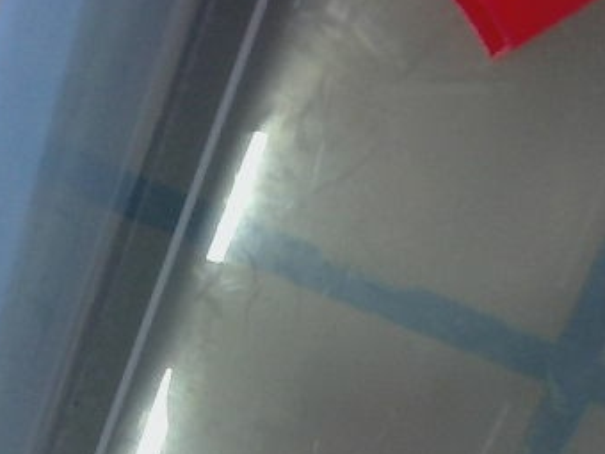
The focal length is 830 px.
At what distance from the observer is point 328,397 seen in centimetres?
18.8

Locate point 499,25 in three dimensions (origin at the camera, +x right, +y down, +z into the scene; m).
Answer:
(0.033, -0.034, 0.139)

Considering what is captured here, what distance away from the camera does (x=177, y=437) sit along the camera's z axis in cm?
19.3

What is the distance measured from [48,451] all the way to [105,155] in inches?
2.95

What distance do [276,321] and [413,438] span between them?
4.1 cm

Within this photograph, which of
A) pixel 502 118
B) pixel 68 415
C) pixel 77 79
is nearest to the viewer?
pixel 77 79

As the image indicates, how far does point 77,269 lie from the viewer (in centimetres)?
18.3

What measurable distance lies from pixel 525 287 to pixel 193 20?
0.302 feet

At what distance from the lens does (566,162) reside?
174 mm

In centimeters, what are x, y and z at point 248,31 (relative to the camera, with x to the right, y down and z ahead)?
(-1.2, -4.2, 17.8)

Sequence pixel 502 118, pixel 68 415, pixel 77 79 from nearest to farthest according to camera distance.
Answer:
pixel 77 79 < pixel 502 118 < pixel 68 415

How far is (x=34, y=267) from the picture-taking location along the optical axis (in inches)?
6.53

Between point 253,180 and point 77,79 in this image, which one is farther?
point 253,180

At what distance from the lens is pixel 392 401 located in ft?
0.61

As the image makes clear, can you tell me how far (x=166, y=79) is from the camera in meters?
0.18

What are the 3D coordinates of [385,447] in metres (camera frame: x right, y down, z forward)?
(0.019, 0.051, 0.188)

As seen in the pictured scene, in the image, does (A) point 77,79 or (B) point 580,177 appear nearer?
(A) point 77,79

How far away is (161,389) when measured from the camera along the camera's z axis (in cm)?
19.2

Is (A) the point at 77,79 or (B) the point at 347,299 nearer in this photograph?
(A) the point at 77,79

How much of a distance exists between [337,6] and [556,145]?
0.05 metres

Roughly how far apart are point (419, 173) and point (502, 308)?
3.5 cm

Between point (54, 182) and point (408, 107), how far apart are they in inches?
2.93

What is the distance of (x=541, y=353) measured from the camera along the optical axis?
0.594 ft
